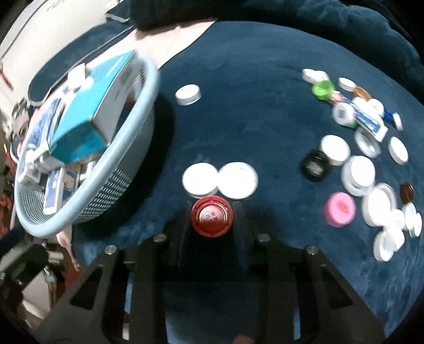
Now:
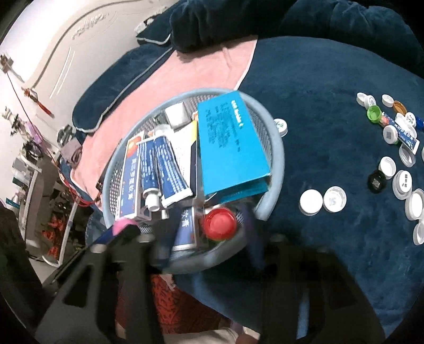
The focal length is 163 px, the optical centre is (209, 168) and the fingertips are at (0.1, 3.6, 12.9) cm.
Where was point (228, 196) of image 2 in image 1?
[74, 152]
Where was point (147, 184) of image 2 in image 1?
[31, 141]
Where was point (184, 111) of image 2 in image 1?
[85, 72]
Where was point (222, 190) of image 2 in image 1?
[60, 142]
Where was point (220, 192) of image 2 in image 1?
[61, 145]
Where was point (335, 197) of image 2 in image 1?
[238, 177]
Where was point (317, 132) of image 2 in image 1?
[239, 101]
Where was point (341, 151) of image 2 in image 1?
[266, 123]
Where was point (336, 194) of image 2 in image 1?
[241, 173]
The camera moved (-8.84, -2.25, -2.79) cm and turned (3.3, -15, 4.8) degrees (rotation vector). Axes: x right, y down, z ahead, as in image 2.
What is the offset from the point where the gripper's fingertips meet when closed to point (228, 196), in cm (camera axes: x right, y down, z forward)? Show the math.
Match in image 1: (74, 152)
Lens distortion: too large to triangulate
Estimated depth ≈ 13.9 cm
Right of the camera = (x - centre x) · depth / focal length = (228 - 209) · 13.9 / 163 = 1.6 cm
Down from the camera = (y - centre y) · depth / focal length = (196 - 168) · 13.9 / 163 = 2.4 cm
From the fingertips = (right, down, depth) - fingertips = (1.6, 2.4, 13.9) - (0.1, 3.6, 12.9) = (1.5, -1.2, 1.0) cm
If I closed now, would that point be between the fingertips? maybe
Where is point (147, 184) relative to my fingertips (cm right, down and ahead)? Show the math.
Match in image 1: (31, 141)
Lens distortion: too large to triangulate
Estimated depth ≈ 15.4 cm
Right of the camera ≈ -6.2 cm
Down from the camera ≈ 1.6 cm
From the fingertips = (right, down, depth) - fingertips = (-6.2, 1.6, 15.4) - (0.1, 3.6, 12.9) = (-6.3, -2.0, 2.5) cm
If I closed now, would that point be between the fingertips? no
